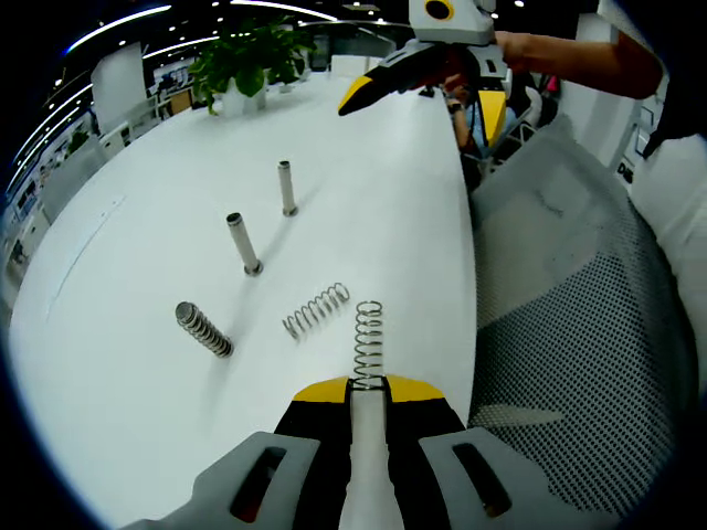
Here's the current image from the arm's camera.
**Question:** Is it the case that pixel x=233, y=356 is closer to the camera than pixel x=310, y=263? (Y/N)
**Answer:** Y

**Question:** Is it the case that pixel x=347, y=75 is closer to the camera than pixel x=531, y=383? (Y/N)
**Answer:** N

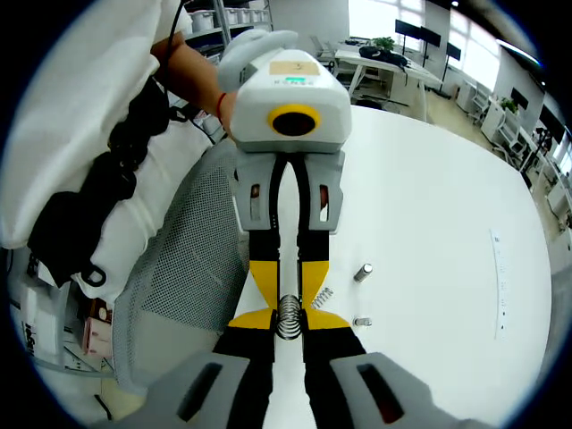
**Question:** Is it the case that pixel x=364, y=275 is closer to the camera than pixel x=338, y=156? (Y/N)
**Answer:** N

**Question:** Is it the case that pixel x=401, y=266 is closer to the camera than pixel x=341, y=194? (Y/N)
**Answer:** N

